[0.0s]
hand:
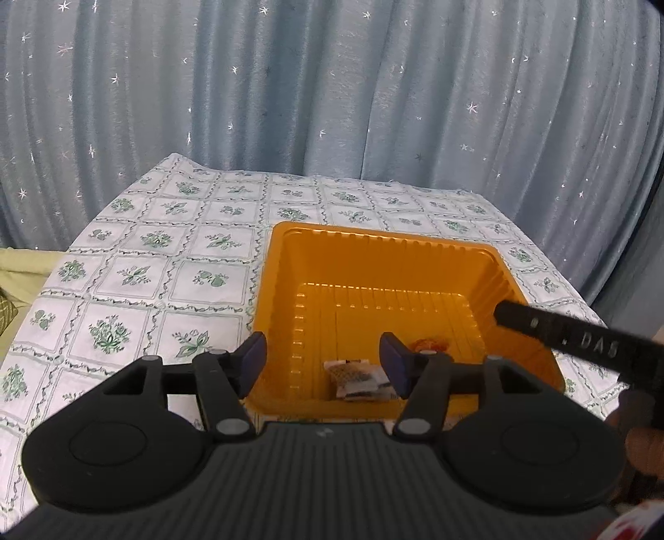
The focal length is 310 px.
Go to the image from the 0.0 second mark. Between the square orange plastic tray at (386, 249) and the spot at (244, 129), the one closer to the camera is the square orange plastic tray at (386, 249).
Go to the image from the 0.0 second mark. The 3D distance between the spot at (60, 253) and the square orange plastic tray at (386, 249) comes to 80.2cm.
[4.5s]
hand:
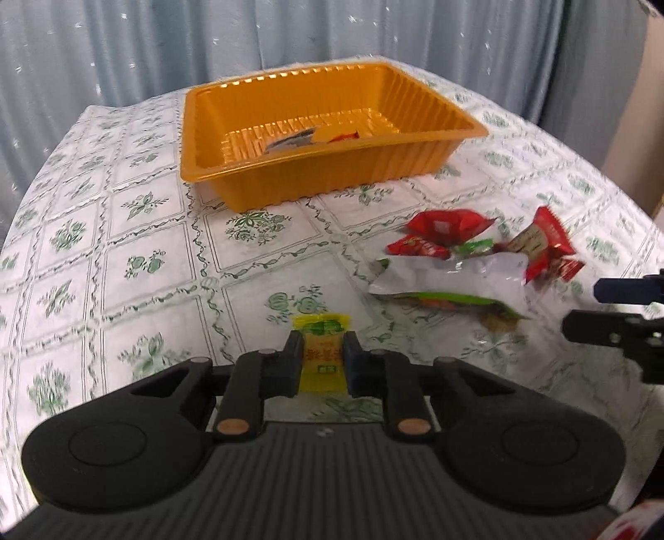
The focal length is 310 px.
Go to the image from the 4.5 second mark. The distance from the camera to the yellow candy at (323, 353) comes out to 14.1cm.
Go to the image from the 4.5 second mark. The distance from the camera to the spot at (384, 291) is 18.5cm.
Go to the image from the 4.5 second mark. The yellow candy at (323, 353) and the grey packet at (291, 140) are 15.2cm apart.
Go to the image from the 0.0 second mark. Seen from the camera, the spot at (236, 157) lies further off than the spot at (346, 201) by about 10.1cm.
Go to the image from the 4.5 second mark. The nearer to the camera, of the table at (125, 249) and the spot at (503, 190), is the table at (125, 249).
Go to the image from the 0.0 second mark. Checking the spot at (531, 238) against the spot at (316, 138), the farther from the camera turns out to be the spot at (531, 238).
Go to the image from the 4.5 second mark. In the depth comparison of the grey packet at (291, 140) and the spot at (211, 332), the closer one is the spot at (211, 332).
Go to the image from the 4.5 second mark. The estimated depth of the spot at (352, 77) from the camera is 35.6cm.
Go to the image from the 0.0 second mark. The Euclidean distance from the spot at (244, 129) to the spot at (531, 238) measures 90.1cm.
